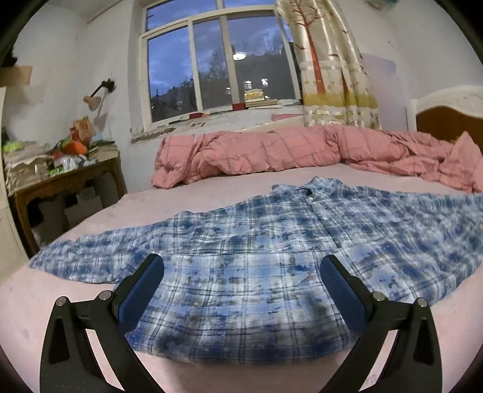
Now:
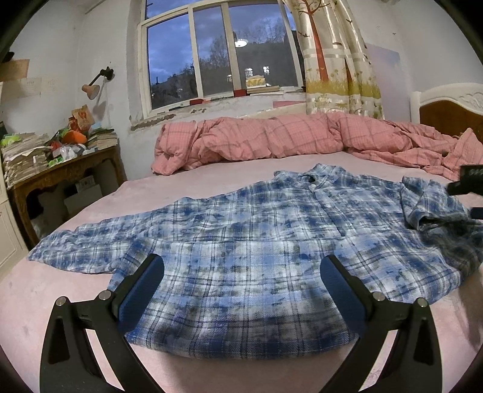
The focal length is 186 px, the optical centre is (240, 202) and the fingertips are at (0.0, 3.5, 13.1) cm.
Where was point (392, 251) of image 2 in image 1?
[385, 259]
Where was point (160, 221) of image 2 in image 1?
[161, 234]
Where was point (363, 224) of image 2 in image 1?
[359, 234]
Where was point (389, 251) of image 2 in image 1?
[382, 260]
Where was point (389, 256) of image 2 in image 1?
[383, 265]
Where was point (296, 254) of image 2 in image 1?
[292, 265]
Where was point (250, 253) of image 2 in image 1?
[247, 265]
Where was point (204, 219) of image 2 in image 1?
[204, 233]
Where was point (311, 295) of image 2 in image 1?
[306, 304]
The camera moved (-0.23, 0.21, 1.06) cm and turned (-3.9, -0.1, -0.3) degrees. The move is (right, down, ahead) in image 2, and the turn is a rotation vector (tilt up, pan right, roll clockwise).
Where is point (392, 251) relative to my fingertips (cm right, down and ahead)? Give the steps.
Same point in image 1: (385, 259)
Lens distortion: too large to triangulate
Depth by eye ≈ 15.6 cm
Right of the camera ≈ 17.7 cm
Down from the camera ≈ 5.7 cm
Offset = (right, down, depth) - fingertips = (17.7, 5.7, 15.6) - (0.0, 3.5, 13.1) = (17.7, 2.2, 2.5) cm
Between the fingers? no
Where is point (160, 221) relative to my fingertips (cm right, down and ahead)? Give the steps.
Same point in image 1: (161, 234)
Lens distortion: small
With the camera's turn undone = (161, 234) rotated by (3.9, 0.1, 0.3) degrees = (162, 221)
Parallax in x = 162 - 160 = 2 px, too small to triangulate
Depth by eye ≈ 33.3 cm
Right of the camera ≈ -15.3 cm
Down from the camera ≈ 3.6 cm
Offset = (right, down, depth) - fingertips = (-15.3, 3.6, 33.3) - (0.0, 3.5, 13.1) = (-15.3, 0.1, 20.2) cm
Between the fingers? no
